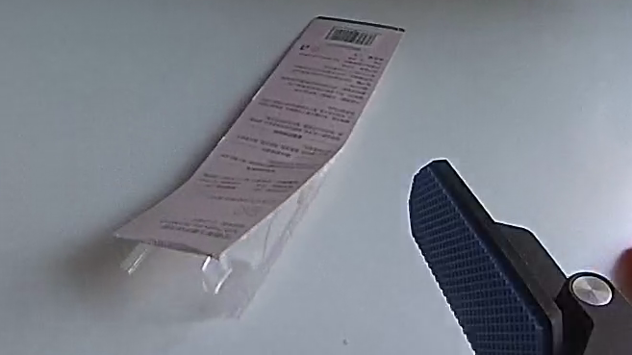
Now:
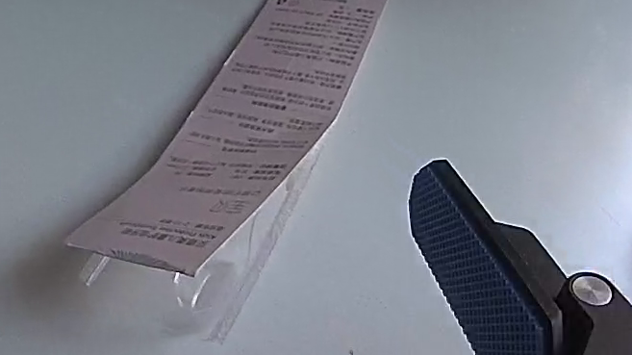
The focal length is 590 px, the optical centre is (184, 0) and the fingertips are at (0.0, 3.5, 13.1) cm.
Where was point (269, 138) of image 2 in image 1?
[286, 160]
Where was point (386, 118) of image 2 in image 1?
[390, 148]
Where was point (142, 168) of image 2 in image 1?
[180, 180]
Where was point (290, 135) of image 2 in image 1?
[303, 159]
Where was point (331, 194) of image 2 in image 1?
[336, 210]
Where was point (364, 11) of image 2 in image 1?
[375, 58]
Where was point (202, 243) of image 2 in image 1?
[227, 236]
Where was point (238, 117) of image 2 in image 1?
[261, 143]
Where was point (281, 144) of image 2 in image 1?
[296, 166]
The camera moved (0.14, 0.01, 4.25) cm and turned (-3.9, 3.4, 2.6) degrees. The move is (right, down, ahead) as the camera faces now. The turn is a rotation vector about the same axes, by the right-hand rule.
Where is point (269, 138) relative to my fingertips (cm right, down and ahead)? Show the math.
In image 1: (286, 160)
Lens distortion: too large to triangulate
Depth by eye ≈ 20.7 cm
Right of the camera ≈ 3.1 cm
Down from the camera ≈ 5.0 cm
From the fingertips = (right, down, depth) - fingertips = (3.1, 5.0, 20.7) - (0.0, 3.5, 13.1) = (3.1, 1.5, 7.6) cm
If I closed now, would that point be between the fingertips? no
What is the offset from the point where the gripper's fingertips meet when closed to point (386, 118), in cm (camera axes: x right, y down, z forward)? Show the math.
In image 1: (390, 148)
Lens distortion: too large to triangulate
Depth by eye ≈ 22.3 cm
Right of the camera ≈ 8.1 cm
Down from the camera ≈ 4.8 cm
From the fingertips = (right, down, depth) - fingertips = (8.1, 4.8, 22.3) - (0.0, 3.5, 13.1) = (8.1, 1.3, 9.2) cm
If I closed now, would that point be between the fingertips? no
